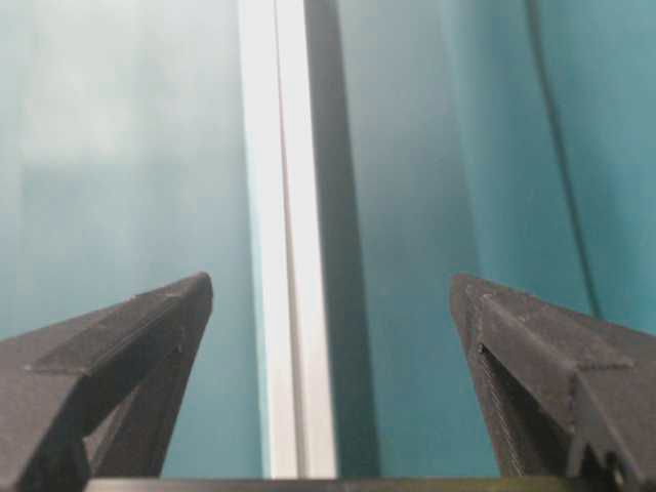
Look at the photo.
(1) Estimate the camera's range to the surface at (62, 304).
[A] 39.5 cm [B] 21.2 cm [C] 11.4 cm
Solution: A
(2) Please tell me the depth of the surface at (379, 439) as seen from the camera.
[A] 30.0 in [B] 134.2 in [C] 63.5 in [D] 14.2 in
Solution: D
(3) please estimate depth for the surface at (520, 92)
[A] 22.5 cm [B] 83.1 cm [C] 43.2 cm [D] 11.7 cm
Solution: C
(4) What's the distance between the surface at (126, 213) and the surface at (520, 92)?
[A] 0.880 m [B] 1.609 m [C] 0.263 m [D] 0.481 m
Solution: C
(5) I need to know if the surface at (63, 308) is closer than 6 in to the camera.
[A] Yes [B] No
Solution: B
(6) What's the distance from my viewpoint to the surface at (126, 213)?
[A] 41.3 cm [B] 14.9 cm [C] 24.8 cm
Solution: A
